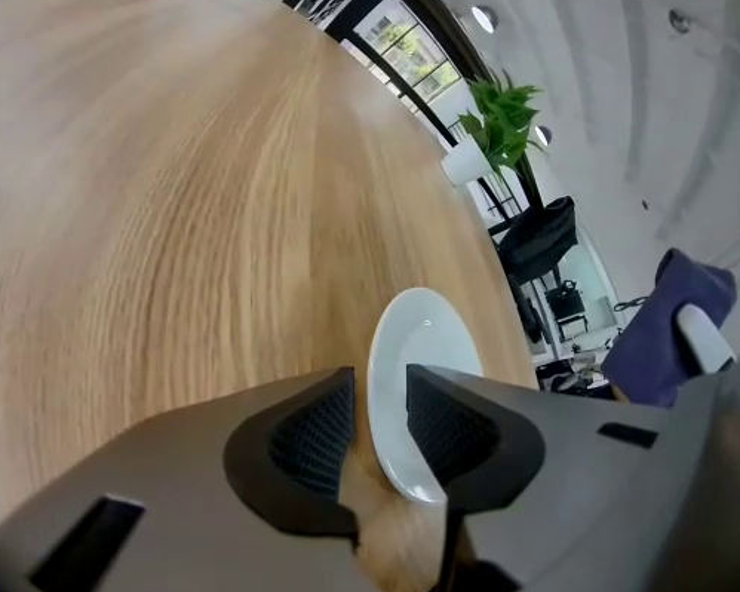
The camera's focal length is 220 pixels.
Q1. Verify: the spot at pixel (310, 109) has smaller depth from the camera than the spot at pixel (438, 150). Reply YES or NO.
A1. YES

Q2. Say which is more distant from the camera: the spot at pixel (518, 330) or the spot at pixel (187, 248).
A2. The spot at pixel (518, 330), I'd say.

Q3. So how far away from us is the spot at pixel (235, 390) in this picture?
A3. About 7.5 centimeters.

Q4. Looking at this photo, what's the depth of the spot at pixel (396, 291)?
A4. 16.6 centimeters or so.

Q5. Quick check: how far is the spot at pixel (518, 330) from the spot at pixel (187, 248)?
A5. 56.8 centimeters

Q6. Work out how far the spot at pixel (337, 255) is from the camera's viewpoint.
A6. 13.3 centimeters.

